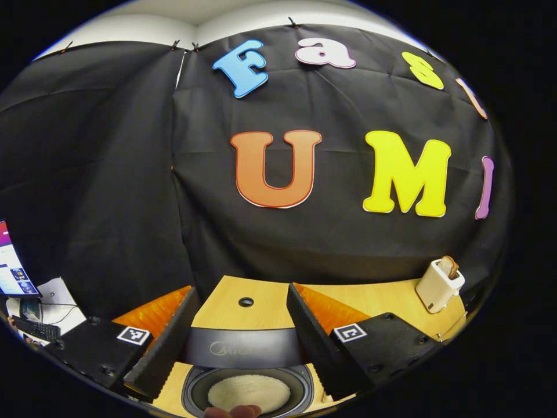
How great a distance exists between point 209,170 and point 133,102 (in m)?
0.498

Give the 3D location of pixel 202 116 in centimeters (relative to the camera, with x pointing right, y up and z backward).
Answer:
(-30.8, 45.7, -65.3)

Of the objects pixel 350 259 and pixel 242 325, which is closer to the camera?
pixel 242 325

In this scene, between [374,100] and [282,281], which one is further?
[282,281]

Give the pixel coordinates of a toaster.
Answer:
(438, 284)

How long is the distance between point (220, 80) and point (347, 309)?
92.8cm

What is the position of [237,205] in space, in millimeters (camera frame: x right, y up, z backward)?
(-150, 16, -656)

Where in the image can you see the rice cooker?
(245, 371)

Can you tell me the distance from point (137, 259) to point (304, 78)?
107.7 centimetres

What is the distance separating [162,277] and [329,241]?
775 mm

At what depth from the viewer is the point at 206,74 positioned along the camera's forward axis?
59.6cm

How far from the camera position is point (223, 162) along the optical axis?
26.58 inches

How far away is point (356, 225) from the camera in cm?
57.3

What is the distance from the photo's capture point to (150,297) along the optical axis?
649 millimetres

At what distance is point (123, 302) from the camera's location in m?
0.528

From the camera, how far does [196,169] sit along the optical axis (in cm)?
68.2

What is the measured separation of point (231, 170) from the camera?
0.673 meters

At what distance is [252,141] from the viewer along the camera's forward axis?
2.089 feet
